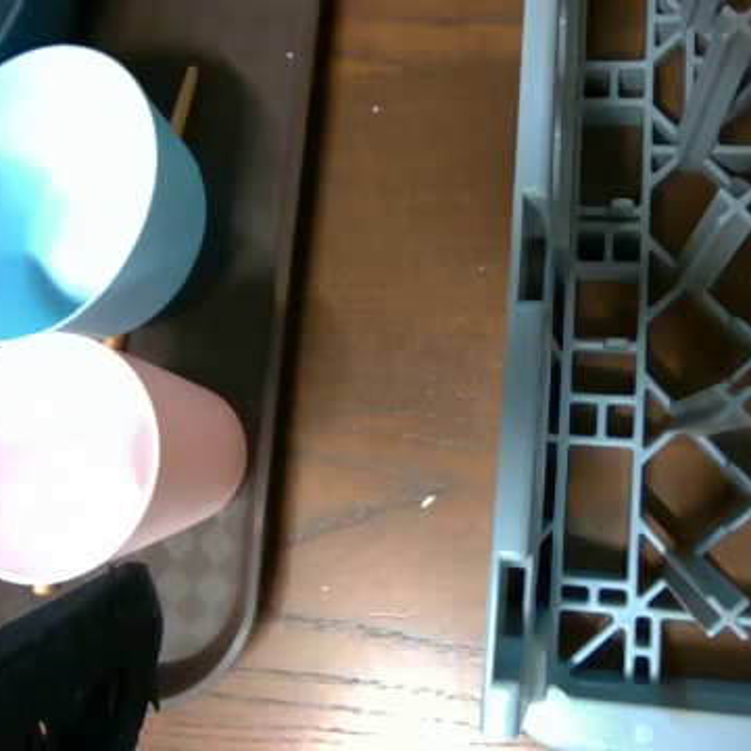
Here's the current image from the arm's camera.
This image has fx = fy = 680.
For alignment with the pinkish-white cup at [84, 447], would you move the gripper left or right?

left

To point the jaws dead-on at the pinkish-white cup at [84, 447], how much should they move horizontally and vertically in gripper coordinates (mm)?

left by 150, down by 60

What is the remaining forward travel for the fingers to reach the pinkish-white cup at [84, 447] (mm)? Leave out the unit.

146

